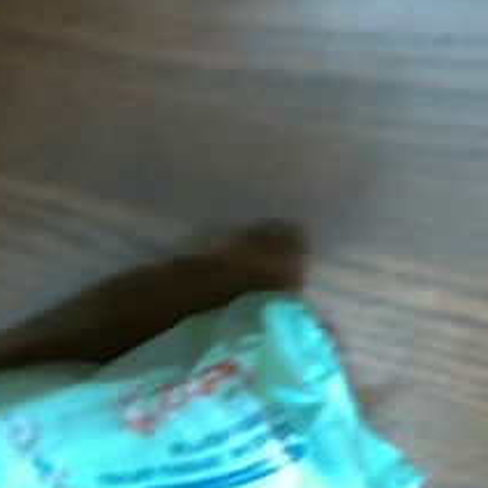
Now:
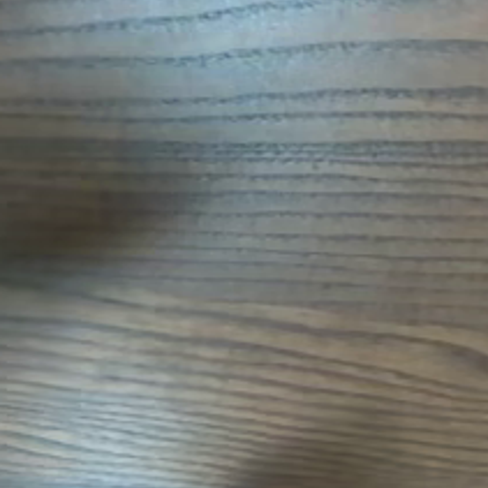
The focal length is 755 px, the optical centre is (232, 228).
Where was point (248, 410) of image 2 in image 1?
[486, 400]
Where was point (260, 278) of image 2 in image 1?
out of view
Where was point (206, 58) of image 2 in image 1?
out of view
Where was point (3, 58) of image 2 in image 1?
out of view
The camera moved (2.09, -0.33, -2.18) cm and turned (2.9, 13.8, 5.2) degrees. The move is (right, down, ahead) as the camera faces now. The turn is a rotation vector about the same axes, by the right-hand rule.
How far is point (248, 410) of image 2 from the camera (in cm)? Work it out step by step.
Same point in image 1: (486, 400)
Lens distortion: small
Without the rotation = (486, 400) rotated by (-2.9, -13.8, -5.2) degrees = (313, 416)
Shift in x = 313 - 248 = 65 px
Pixels from centre = 313 - 232 = 81 px
Depth = (focal length × move right - pixels from centre × move ahead) / shift = (755 × 2.09 - 81 × (-2.18)) / 65 = (1577.95 - (-176.58)) / 65 = 1754.53 / 65 = 27.0 cm
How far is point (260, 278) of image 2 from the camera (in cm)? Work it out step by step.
Same point in image 1: out of view, so can't triangulate
Estimated depth ≈ 25.2 cm
